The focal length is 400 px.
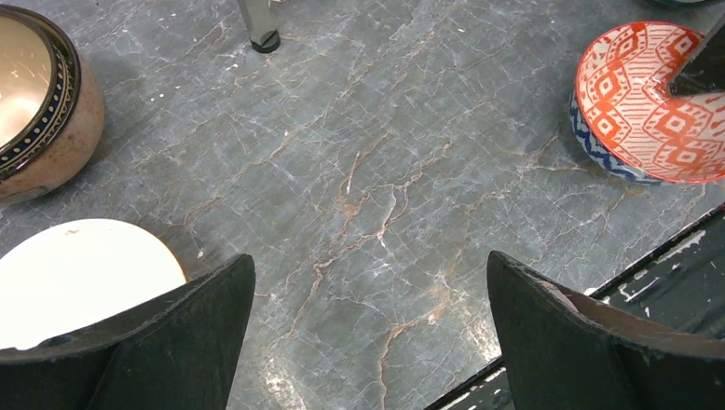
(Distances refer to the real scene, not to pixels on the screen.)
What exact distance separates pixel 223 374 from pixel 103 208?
226mm

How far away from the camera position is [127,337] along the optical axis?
0.08 metres

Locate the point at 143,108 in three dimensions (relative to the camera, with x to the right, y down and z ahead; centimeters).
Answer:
(-16.7, -7.4, 31.2)

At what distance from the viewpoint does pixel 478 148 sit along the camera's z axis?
30.0cm

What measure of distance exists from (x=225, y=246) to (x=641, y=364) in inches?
10.09

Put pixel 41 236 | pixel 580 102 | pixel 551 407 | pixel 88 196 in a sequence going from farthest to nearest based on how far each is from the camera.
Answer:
pixel 88 196
pixel 580 102
pixel 41 236
pixel 551 407

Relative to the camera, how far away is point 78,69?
24.7cm

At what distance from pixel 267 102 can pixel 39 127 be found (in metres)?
0.14

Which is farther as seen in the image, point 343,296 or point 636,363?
point 343,296

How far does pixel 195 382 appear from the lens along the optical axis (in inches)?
3.92

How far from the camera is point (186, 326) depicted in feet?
0.31

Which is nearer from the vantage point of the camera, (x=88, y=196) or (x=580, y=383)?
(x=580, y=383)

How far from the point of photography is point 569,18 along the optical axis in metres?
0.34

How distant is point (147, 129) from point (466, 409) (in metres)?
0.30

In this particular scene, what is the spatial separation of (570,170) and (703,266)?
0.11 metres

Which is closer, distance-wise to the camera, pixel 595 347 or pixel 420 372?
pixel 595 347

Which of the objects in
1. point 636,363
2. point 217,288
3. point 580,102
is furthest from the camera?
point 580,102

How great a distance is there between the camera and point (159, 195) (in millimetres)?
289

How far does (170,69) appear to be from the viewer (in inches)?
12.72

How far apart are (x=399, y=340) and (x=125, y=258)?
0.554ft

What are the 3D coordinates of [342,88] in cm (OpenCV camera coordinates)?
(-1.5, -9.1, 31.7)

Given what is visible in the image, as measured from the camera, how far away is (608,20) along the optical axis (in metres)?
0.34

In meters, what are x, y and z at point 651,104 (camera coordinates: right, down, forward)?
(0.217, -0.075, 0.295)
